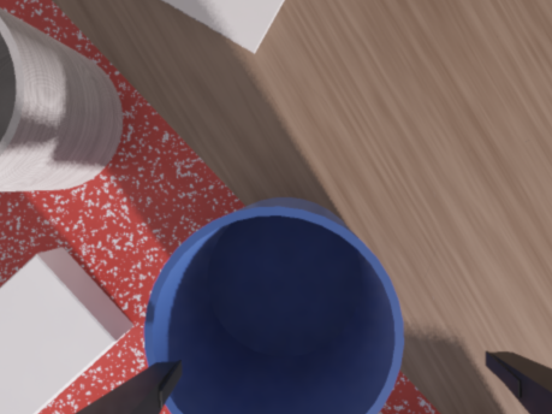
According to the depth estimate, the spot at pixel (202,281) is 229 millimetres from the camera.
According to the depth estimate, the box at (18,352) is 227 millimetres from the camera.
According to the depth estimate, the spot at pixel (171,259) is 152 millimetres from the camera.
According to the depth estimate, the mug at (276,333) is 239 millimetres from the camera.
